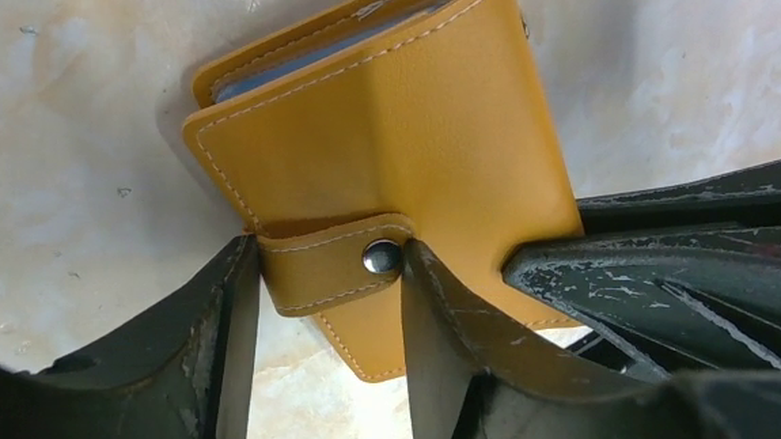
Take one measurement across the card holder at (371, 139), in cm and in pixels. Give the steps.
True span ≈ 7.4 cm
Edge pixels: (245, 222), (553, 131)
Apparent span = √((553 − 245)² + (222 − 131)²) = 321 px
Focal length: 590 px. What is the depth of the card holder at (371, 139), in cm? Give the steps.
Depth = focal length × true span / apparent span = 590 × 7.4 / 321 = 13.6 cm
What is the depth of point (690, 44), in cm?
20.8
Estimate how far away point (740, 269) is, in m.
0.124
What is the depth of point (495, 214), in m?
0.142
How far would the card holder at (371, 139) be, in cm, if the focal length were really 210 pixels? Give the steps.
Depth = focal length × true span / apparent span = 210 × 7.4 / 321 = 4.8 cm
